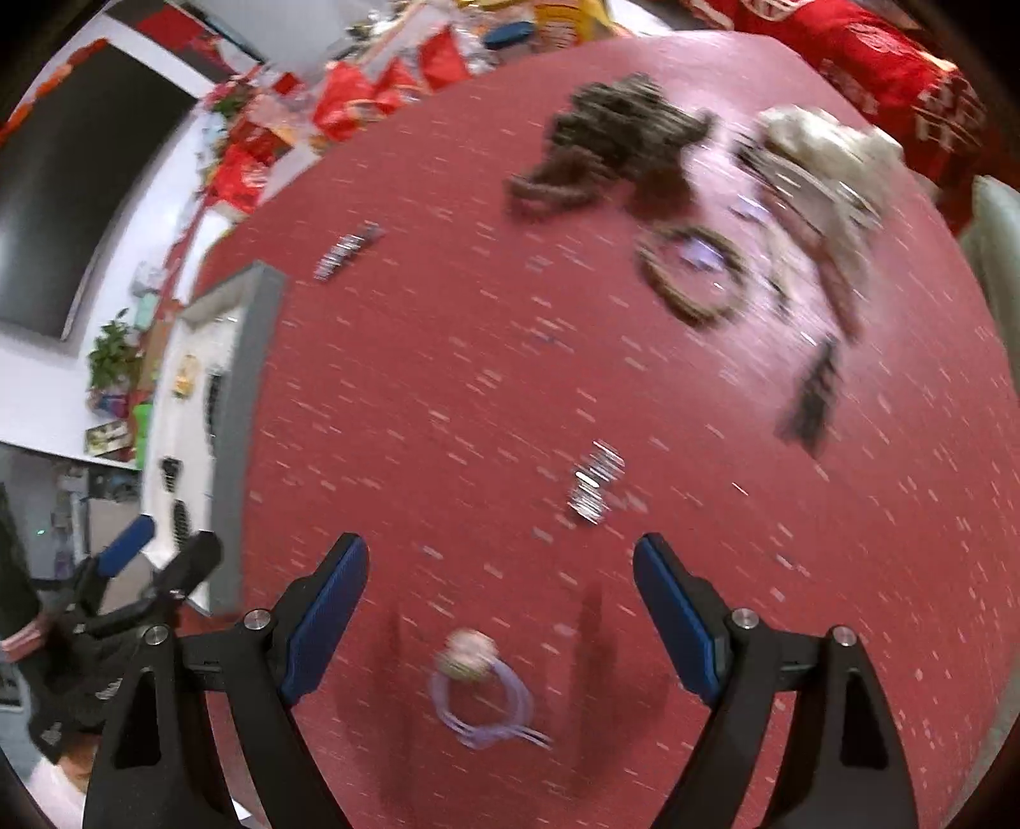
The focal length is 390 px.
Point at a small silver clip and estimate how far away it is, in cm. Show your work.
Position in the image: (596, 479)
Edge pixels: (581, 517), (608, 445)
Apparent span = √((608 − 581)² + (517 − 445)²) = 77 px
True span ≈ 3.4 cm
Depth = focal length × true span ÷ apparent span = 390 × 3.4 ÷ 77 = 17.2 cm
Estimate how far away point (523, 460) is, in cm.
18.1
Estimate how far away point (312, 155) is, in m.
1.477
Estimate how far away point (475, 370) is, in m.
0.199
